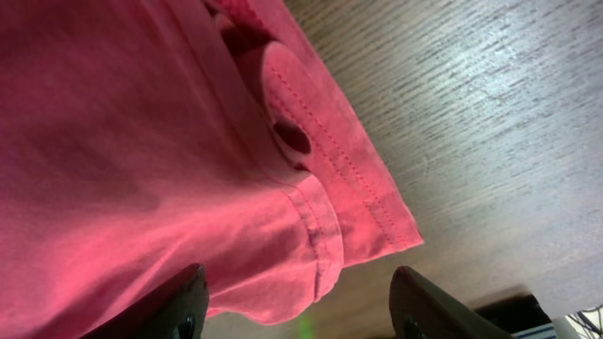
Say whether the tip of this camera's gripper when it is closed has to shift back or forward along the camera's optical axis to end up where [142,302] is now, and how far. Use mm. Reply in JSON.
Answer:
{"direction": "back", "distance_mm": 27}

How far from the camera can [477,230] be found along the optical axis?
0.552 feet

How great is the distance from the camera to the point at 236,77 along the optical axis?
88 millimetres

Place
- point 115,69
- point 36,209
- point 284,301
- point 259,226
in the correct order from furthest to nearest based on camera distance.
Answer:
point 284,301 → point 259,226 → point 36,209 → point 115,69

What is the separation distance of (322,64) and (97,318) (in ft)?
0.560

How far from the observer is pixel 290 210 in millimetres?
137

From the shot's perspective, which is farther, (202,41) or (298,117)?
(298,117)

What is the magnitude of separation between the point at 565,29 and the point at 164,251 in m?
0.178

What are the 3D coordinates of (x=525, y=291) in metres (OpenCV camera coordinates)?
(0.164, 0.089, 0.219)

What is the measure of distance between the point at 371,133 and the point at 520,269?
162mm

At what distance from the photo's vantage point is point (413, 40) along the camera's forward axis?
0.101 metres

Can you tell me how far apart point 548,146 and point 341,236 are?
0.331 feet

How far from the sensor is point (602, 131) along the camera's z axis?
0.131 metres

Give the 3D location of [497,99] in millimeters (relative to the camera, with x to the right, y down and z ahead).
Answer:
(77, -27, 117)

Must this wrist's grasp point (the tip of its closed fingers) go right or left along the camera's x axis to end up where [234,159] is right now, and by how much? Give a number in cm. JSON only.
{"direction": "left", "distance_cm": 2.1}

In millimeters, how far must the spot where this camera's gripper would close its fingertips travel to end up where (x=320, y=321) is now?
152

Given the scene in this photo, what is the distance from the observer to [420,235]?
154mm

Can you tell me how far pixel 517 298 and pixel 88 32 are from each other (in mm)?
293

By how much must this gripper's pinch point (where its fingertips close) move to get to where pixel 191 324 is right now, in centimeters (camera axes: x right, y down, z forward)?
(-2.9, 0.8, -1.2)

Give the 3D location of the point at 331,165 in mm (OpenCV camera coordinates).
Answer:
(13, -1, 125)

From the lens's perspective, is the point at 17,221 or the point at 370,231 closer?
the point at 17,221

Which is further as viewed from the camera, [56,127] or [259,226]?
[259,226]

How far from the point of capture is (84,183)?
10.0 centimetres

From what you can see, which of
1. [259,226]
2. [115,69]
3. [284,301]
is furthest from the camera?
[284,301]

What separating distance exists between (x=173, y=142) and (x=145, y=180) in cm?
1.9

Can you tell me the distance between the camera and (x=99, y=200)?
4.14 inches

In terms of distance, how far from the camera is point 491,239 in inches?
6.90
